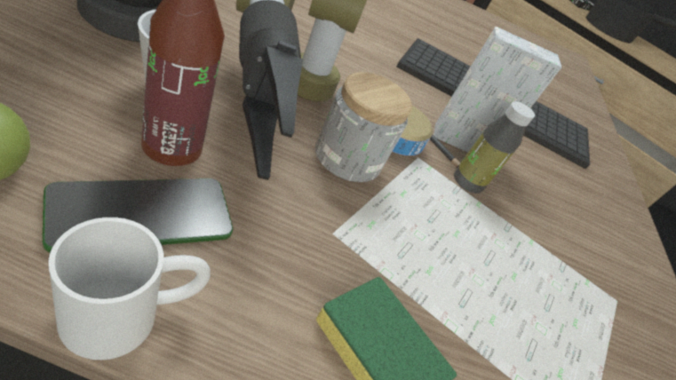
How far is the bottle at <181, 69> from where the picture was taken, in centimeters?

39.6 cm.

How far is the sponge at <385, 348> from where the picture was taken, in centimeters?

38.0 cm.

How far is the spot at <396, 86> from where the picture was taken, in centimeters?

53.5 cm.

How far is the phone at <140, 203> from where the picture was taken, in centimeters?

41.7 cm.

How far is the spot at <202, 185> from where the picture was taken, in centimeters?

45.8 cm.

How far is the spot at <469, 204> from where the picture was taken, in centimeters?

60.2 cm.

What distance separates the spot at <438, 53> from the sponge at <385, 348>, in centimeters?

63.3 cm.

